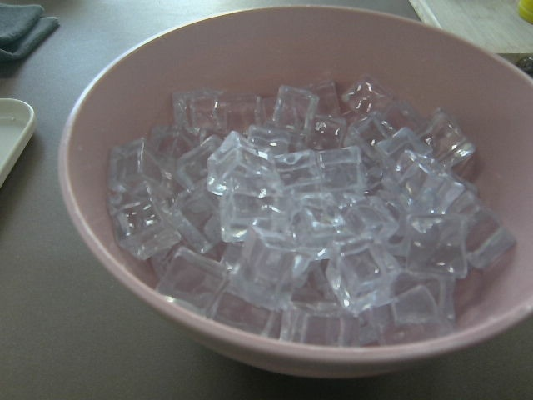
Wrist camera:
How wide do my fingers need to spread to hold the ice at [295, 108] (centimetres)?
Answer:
Just about 2.3cm.
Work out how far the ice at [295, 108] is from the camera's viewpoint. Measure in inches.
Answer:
It's 9.2in away.
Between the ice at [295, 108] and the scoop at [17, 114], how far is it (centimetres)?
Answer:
Somewhere around 22.5cm.
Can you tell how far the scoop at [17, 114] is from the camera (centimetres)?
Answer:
I'd say 30.4cm.
